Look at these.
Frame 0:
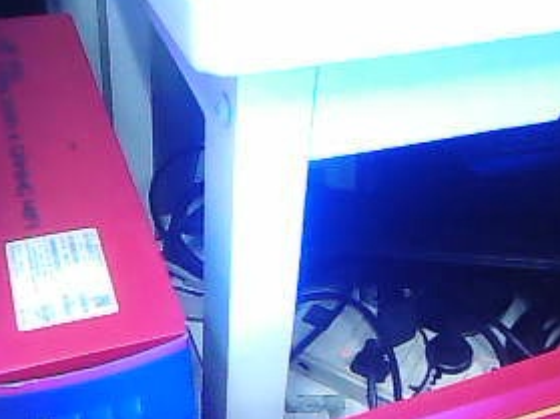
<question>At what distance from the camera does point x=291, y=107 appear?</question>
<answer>373 millimetres</answer>
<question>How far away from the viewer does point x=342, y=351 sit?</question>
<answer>775 millimetres</answer>
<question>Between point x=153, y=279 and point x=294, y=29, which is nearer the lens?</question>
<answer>point x=294, y=29</answer>
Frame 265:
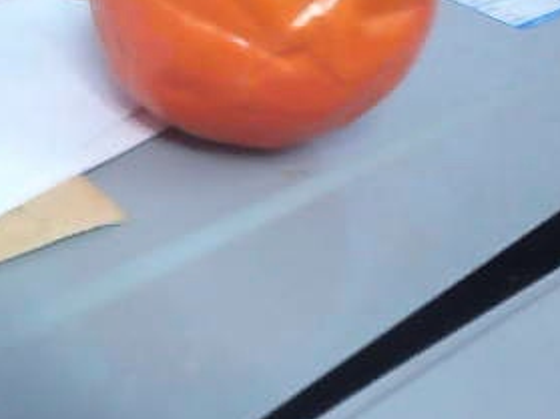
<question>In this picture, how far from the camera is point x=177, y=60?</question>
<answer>179 millimetres</answer>
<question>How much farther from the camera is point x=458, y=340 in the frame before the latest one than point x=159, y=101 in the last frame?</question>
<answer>590 millimetres</answer>
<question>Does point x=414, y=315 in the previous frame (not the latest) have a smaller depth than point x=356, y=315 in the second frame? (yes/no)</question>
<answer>no</answer>
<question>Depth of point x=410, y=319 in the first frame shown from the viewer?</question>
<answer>785 millimetres</answer>
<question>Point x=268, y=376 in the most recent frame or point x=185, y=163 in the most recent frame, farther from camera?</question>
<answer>point x=185, y=163 in the most recent frame</answer>
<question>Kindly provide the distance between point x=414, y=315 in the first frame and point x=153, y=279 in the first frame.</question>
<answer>379 millimetres</answer>
